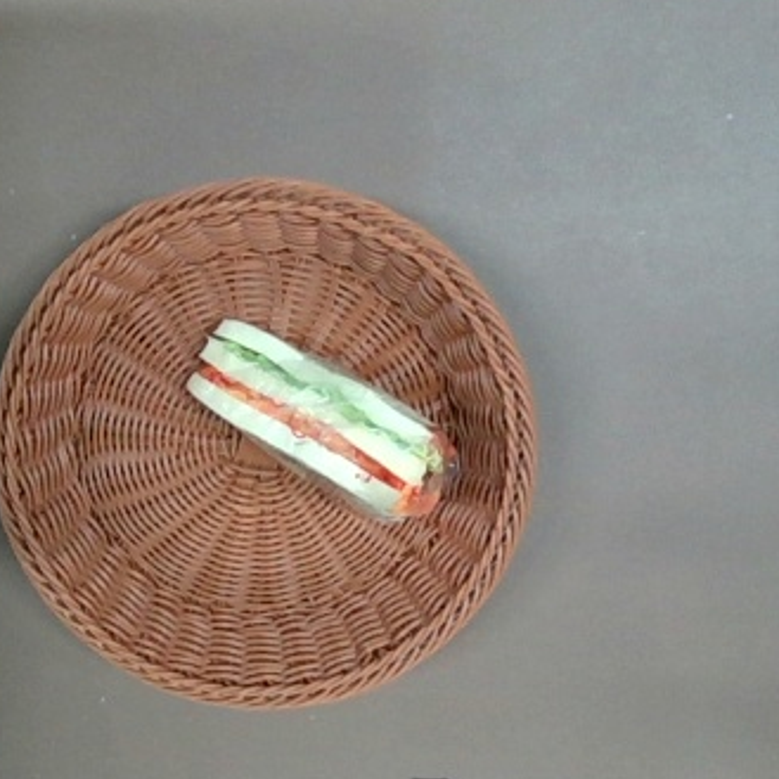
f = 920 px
Measured across, the sandwich comes to 5 cm.
The estimate for the length of the sandwich is 15 cm.
